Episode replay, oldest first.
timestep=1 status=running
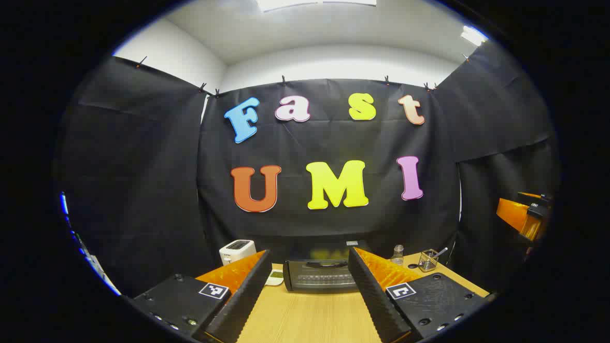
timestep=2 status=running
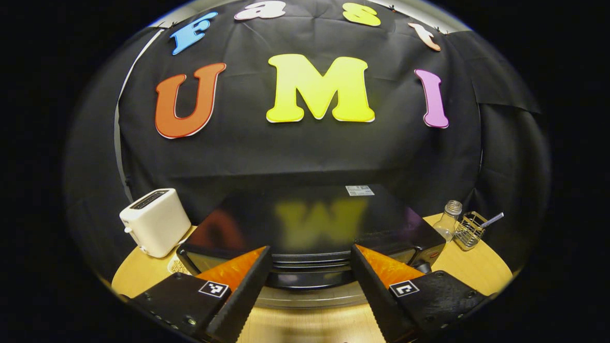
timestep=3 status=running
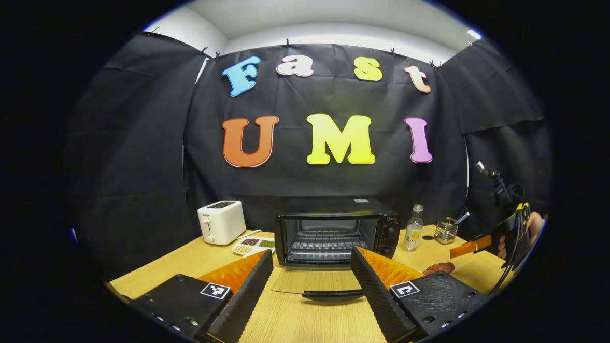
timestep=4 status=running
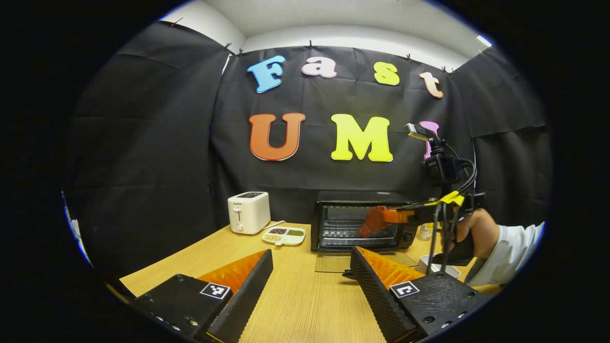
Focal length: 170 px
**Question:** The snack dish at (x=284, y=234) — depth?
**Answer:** Its depth is about 55.9 cm.

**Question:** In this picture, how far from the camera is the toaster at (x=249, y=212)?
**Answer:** 55.6 cm from the camera.

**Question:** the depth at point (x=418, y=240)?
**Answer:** About 45.7 cm.

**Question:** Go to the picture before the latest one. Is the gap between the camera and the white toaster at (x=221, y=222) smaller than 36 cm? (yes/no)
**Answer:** no

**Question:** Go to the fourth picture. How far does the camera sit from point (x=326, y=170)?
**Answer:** Its depth is about 81.1 cm.

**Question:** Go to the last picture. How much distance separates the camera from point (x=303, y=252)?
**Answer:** Roughly 45.7 cm from the viewpoint.

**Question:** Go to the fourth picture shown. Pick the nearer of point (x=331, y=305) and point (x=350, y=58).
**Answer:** Point (x=331, y=305) is nearer.

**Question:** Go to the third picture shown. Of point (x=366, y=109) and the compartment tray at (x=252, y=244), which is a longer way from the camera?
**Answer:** Point (x=366, y=109), by depth.

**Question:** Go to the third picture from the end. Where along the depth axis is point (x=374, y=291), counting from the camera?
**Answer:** Its depth is about 6.8 cm.

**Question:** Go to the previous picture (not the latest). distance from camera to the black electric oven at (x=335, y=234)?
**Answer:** It's roughly 54.4 cm from the lens.

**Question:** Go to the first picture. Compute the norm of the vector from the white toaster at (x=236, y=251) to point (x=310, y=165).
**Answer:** About 62.4 cm apart.

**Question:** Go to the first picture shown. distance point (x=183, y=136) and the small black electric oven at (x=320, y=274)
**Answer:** ~104.3 cm

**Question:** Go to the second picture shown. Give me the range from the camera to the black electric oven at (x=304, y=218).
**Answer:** About 19.7 cm from the camera.

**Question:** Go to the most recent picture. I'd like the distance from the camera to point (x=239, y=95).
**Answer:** Looks like 82.9 cm.

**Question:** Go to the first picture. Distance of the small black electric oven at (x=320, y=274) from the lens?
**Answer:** Approximately 46.2 cm.

